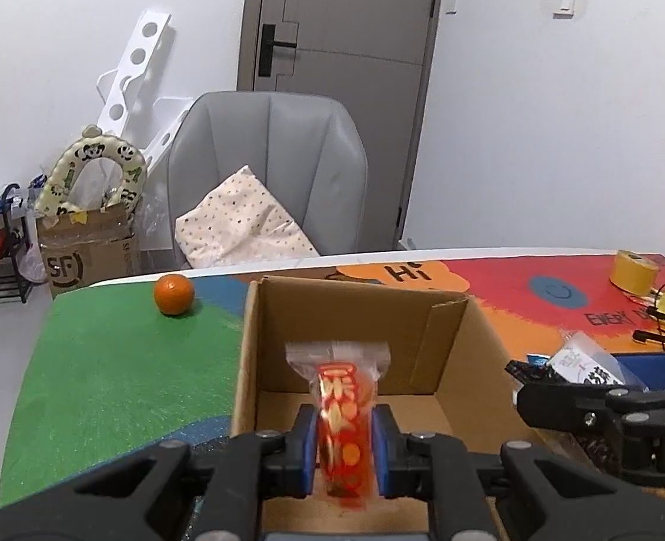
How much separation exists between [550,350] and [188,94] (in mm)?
1720

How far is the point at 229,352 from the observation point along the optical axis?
38.2 cm

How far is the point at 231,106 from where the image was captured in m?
1.00

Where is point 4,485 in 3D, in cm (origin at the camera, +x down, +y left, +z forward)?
(14.1, 23.2, 21.3)

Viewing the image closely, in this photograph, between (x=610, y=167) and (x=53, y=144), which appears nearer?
(x=610, y=167)

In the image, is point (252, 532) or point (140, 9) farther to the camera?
point (140, 9)

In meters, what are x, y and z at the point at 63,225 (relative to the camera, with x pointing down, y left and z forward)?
(-0.187, 1.001, 1.411)

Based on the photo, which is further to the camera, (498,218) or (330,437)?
(498,218)

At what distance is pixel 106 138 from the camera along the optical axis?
131.3 centimetres

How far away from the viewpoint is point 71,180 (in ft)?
4.39

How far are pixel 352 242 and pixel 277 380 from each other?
0.74 metres

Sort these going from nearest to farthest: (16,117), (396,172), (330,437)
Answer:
(330,437) → (16,117) → (396,172)

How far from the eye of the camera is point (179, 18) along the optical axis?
1.50m

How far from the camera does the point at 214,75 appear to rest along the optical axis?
5.493 ft

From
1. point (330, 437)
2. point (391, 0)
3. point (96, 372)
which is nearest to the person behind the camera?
point (330, 437)

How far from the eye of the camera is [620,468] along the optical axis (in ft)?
0.31

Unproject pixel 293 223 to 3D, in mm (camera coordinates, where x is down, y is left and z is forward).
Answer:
(-111, 92, 1039)

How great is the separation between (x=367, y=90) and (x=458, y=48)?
1.529ft

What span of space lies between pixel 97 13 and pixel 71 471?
181.9cm

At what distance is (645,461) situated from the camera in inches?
3.48

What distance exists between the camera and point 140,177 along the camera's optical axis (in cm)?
146.9

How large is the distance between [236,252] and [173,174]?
0.757 feet

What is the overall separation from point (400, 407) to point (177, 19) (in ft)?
5.85
